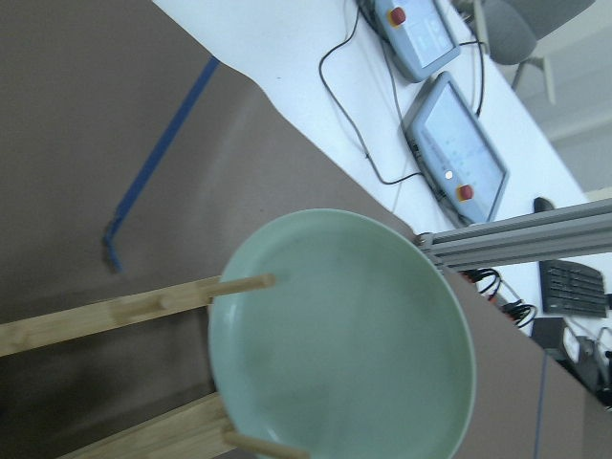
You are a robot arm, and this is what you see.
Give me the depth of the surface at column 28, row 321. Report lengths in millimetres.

284mm

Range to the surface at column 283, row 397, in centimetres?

32.2cm

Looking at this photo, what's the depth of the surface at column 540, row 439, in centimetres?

73.6cm

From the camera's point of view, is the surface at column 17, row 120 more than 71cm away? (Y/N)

N

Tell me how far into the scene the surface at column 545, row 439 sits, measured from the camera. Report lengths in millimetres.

745mm

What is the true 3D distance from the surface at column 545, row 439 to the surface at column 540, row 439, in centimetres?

1.6cm

